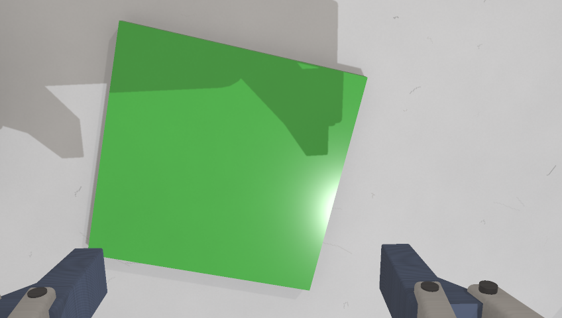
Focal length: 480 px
Query: camera to the tile near 220,157 distance pls
Result: approximately 0.207 m
Query: Guess how far pixel 417,216 is from the lens.
Result: approximately 0.229 m
Query: Relative to the camera, is pixel 388,4 farther off than pixel 534,266?
Result: no
Query: What's the z-distance of pixel 77,108 from the camera?
Result: approximately 0.203 m
Query: distance pixel 445,120 and the tile near 220,157
Result: approximately 0.102 m
